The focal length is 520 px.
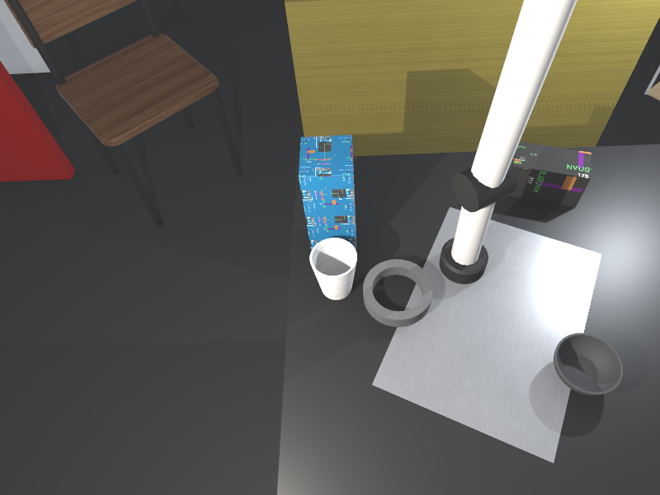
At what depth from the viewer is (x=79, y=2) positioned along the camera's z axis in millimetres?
1698

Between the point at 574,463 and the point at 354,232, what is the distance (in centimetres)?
41.4

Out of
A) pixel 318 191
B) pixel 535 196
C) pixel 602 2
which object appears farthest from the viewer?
pixel 602 2

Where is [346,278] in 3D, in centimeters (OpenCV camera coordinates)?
(2.4, 4.4, 73.8)

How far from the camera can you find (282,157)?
2.18 meters

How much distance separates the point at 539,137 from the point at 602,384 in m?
0.69

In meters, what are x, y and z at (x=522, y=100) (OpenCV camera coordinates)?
(0.188, -0.144, 0.507)

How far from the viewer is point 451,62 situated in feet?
3.43

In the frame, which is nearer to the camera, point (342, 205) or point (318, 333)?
point (342, 205)

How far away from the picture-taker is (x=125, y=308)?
182.0 cm

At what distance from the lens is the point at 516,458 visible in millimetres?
655

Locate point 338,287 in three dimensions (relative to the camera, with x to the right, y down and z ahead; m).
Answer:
(0.013, 0.058, 0.755)

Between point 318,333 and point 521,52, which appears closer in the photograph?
point 521,52

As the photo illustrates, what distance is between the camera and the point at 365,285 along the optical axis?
78.0cm

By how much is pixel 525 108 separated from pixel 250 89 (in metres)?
2.09

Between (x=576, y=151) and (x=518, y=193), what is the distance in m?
0.11

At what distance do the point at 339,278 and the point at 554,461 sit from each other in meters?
0.36

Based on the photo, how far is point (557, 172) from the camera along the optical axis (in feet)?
2.68

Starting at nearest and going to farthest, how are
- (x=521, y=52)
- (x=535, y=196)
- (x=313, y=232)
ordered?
(x=521, y=52) → (x=313, y=232) → (x=535, y=196)

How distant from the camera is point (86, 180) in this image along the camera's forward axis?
2.18m

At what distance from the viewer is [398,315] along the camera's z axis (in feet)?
2.46

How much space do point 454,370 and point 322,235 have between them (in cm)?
27.0

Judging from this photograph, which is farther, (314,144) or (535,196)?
(535,196)
